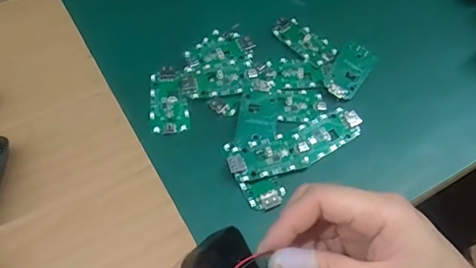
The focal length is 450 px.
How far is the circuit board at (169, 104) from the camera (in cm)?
37.1
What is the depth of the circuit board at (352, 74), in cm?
39.4
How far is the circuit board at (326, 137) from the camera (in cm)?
36.2
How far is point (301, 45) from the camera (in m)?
0.405
